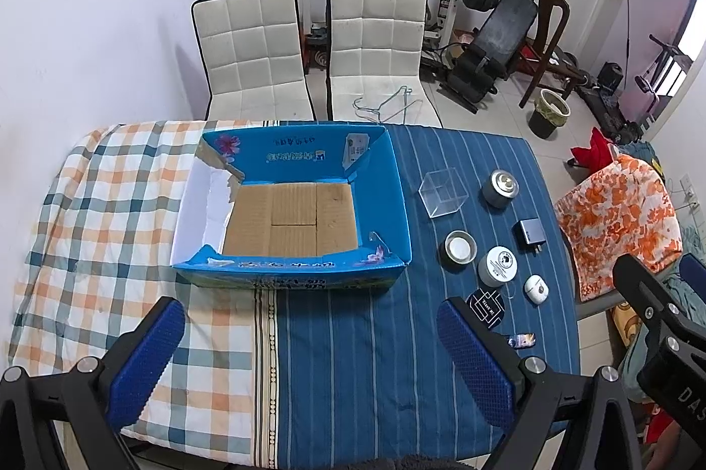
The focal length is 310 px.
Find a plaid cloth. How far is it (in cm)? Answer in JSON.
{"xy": [97, 269], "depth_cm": 50.9}
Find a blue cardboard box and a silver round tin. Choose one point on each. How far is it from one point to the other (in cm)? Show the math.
Blue cardboard box: at (341, 155), depth ≈ 55.1 cm
Silver round tin: at (499, 189), depth ≈ 52.2 cm
Gap in the image plane ≈ 31.9 cm
Depth gap = 55.1 - 52.2 = 2.9 cm
Straight-line distance = sqrt(gap in the image plane^2 + depth gap^2) = sqrt(31.9^2 + 2.9^2) = 32.0 cm
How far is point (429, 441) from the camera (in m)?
0.351
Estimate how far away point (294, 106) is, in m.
1.143
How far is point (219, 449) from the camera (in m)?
0.357
